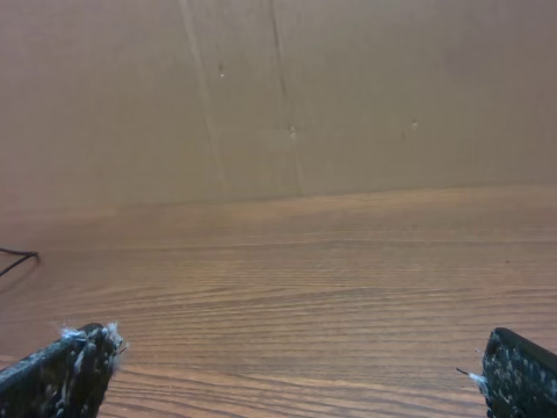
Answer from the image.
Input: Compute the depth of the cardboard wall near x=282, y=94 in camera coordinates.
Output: 59.9 centimetres
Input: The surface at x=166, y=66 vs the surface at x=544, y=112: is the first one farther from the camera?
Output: Yes
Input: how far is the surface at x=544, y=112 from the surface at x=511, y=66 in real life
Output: 8.3 centimetres
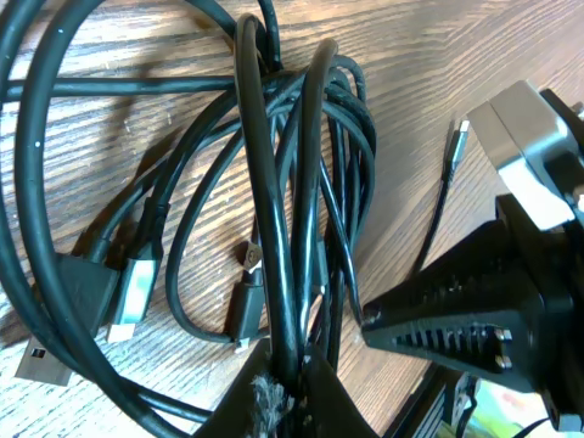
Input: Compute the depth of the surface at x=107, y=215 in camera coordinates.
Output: 10.6 centimetres
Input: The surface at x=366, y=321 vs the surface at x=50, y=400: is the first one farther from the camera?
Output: Yes
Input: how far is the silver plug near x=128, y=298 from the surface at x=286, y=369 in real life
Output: 5.7 centimetres
